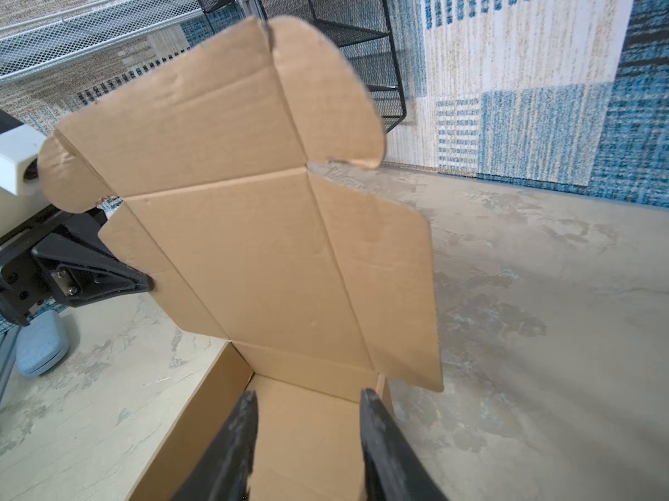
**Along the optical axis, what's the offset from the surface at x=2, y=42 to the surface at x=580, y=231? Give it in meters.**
About -0.081 meters

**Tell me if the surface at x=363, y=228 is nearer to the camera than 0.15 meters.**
Yes

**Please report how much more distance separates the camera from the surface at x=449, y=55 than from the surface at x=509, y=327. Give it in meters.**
About 0.148 meters

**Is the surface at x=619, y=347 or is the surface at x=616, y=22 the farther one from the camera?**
The surface at x=616, y=22

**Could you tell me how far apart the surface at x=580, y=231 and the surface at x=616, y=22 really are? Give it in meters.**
About 0.185 meters

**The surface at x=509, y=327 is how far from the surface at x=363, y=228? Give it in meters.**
About 0.219 meters

